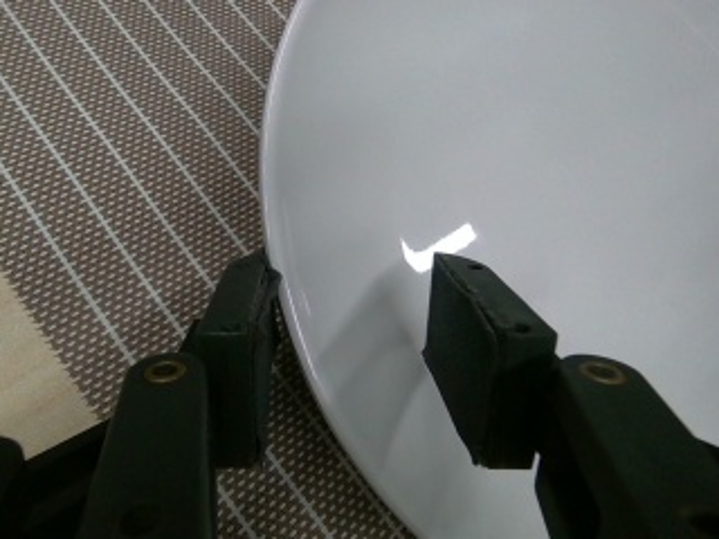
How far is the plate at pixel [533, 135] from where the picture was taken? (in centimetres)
Approximately 15.4 centimetres.
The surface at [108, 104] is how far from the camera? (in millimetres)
Approximately 133 millimetres.
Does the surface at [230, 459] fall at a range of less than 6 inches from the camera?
Yes.
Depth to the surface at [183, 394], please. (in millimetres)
Roughly 63 millimetres from the viewpoint.
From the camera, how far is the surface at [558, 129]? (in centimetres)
The camera is 16.0 centimetres from the surface at [558, 129].
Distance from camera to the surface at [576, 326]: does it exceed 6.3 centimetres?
Yes.
